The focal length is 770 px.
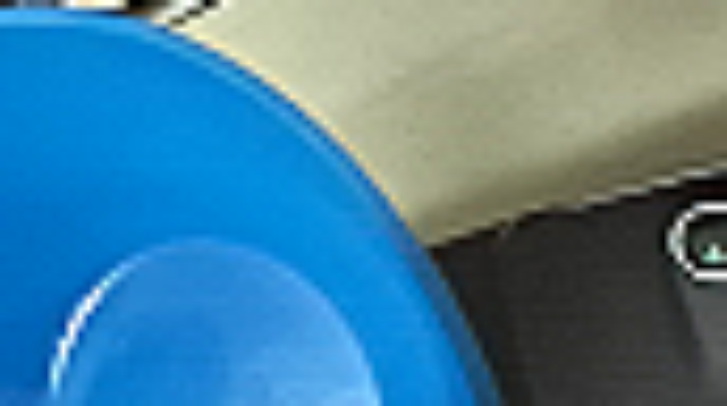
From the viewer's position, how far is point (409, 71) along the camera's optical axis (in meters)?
1.035

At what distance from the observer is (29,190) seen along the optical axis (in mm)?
178

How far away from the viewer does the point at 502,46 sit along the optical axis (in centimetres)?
94.6

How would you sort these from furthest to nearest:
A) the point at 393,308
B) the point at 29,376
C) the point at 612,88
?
the point at 612,88 → the point at 29,376 → the point at 393,308

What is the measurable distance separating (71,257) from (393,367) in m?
0.088

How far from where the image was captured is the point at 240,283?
179 millimetres

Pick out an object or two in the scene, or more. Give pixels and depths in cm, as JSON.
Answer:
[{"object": "blue bowl", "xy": [63, 325], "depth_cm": 19.8}]

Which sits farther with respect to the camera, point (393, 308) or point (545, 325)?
point (545, 325)

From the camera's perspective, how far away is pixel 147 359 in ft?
0.625

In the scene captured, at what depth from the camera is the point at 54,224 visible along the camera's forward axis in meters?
0.184

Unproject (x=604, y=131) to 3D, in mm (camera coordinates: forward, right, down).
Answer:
(872, 273, -83)

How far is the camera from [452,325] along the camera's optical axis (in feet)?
0.390

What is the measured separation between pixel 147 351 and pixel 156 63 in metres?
0.081

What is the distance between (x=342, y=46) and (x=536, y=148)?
1.132 ft

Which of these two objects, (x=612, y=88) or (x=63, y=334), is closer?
(x=63, y=334)

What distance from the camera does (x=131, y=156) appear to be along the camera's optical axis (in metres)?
0.168

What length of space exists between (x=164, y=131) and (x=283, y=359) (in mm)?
58

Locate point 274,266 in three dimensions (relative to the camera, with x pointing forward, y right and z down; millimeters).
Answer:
(174, -20, 14)
